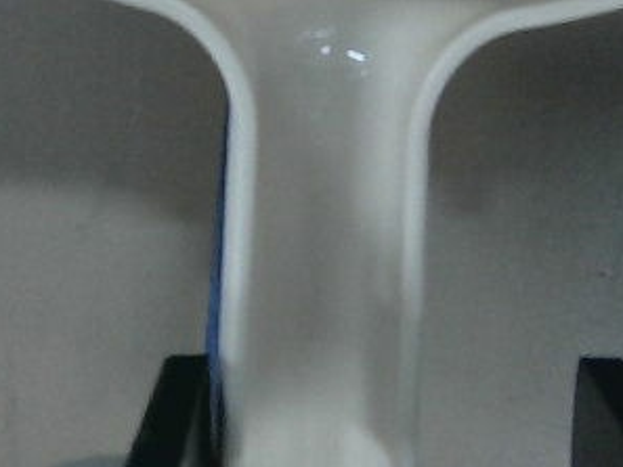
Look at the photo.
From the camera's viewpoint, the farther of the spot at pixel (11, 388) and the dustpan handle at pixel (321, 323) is the spot at pixel (11, 388).
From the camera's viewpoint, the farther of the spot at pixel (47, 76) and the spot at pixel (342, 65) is the spot at pixel (47, 76).
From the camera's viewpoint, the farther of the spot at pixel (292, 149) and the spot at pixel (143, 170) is the spot at pixel (143, 170).
